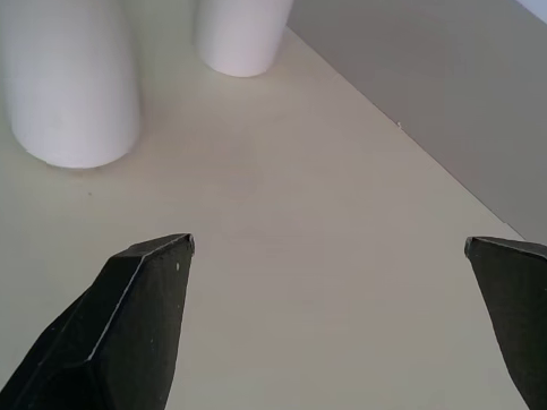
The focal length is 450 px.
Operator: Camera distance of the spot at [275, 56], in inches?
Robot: 16.1in
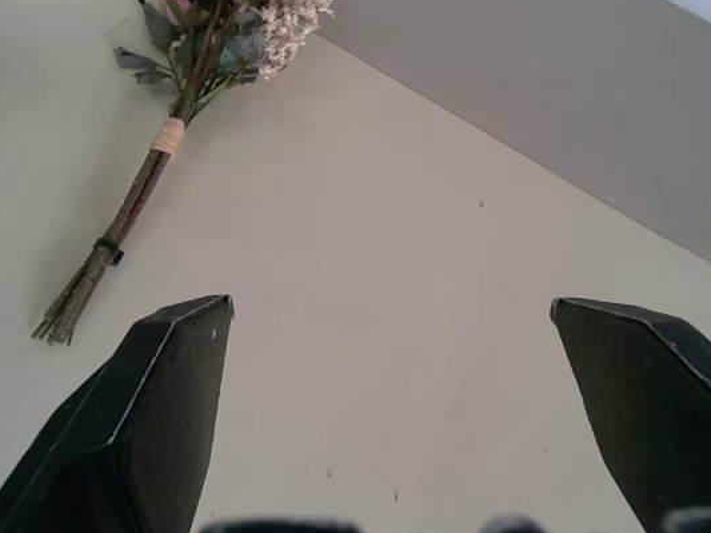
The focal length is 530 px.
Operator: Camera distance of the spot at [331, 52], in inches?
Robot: 16.5in
